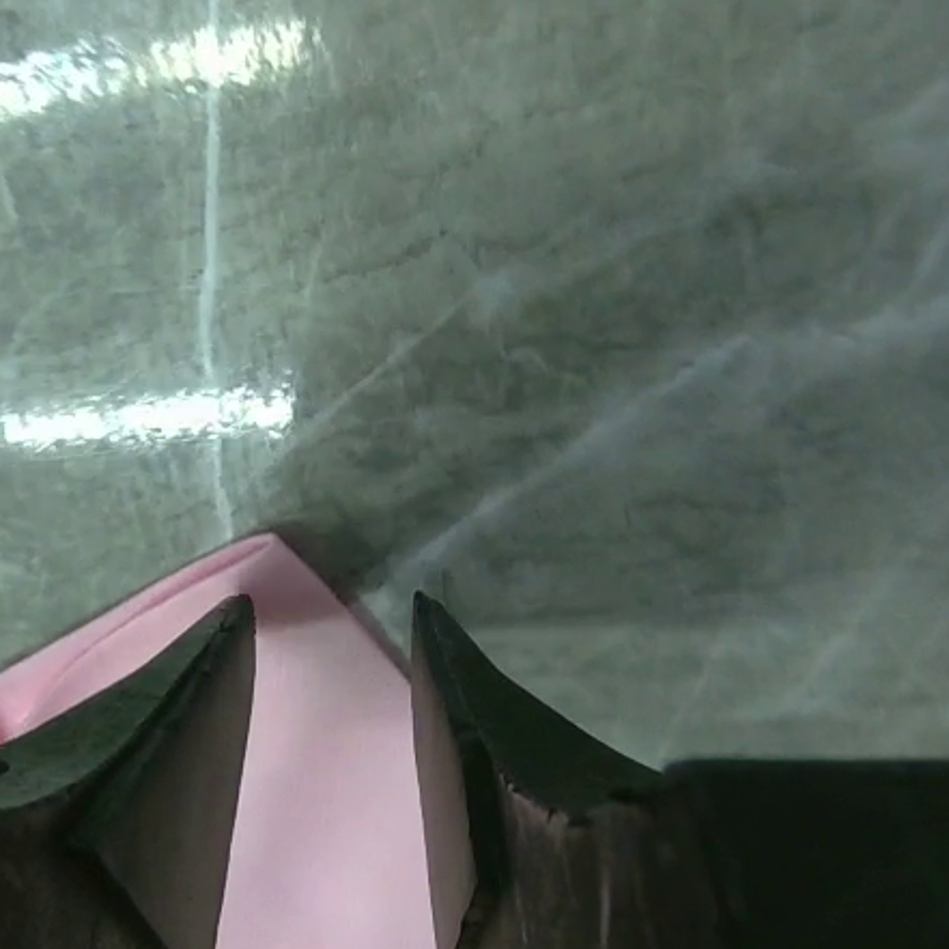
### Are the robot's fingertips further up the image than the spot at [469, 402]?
No

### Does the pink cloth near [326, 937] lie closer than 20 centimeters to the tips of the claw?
Yes

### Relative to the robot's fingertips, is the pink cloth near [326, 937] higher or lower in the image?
Lower

